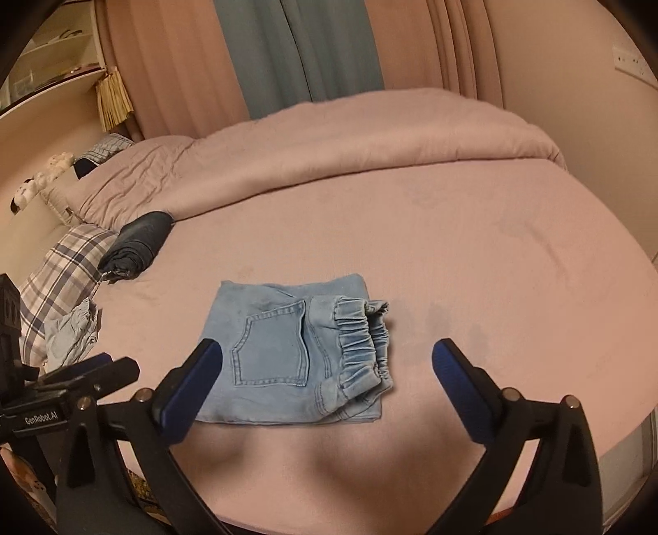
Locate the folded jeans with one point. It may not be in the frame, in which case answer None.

(287, 358)

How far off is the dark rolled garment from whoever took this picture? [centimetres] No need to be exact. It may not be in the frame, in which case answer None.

Depth: 53 cm.

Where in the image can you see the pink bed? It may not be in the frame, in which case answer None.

(472, 268)

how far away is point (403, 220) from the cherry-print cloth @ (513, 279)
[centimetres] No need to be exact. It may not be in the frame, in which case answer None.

None

